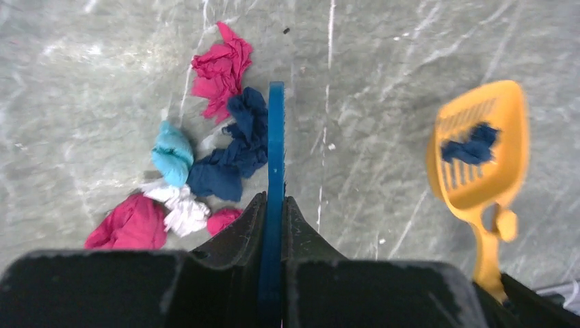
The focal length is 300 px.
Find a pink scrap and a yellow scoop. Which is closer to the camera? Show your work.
Pink scrap: at (220, 66), depth: about 24.5 cm
Yellow scoop: at (472, 187), depth: about 28.3 cm
Compare the depths: 24.5 < 28.3
Closer to the camera: pink scrap
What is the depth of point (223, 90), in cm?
25.1
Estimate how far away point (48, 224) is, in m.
0.25
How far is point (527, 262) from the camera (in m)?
0.45
